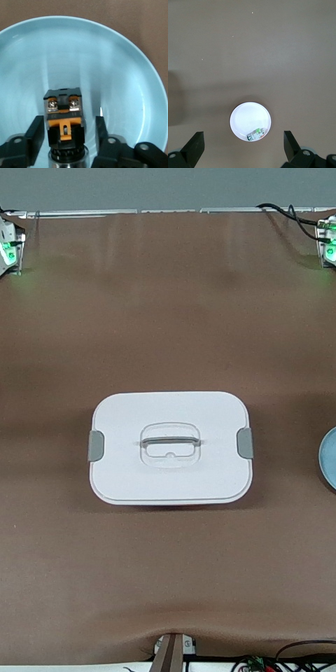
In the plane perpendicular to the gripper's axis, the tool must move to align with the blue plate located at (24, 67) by 0.04 meters to the left and 0.06 meters up.
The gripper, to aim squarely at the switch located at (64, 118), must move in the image up.
